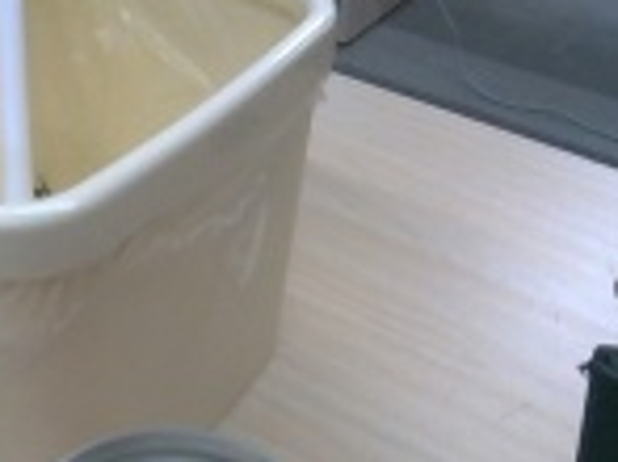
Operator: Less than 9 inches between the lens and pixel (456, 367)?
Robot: nope
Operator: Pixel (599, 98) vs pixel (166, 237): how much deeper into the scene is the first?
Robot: 64.0 inches
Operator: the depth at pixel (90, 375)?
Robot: 9.7 inches
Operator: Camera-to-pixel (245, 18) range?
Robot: 12.7 inches
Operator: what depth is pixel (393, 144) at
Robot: 20.0 inches
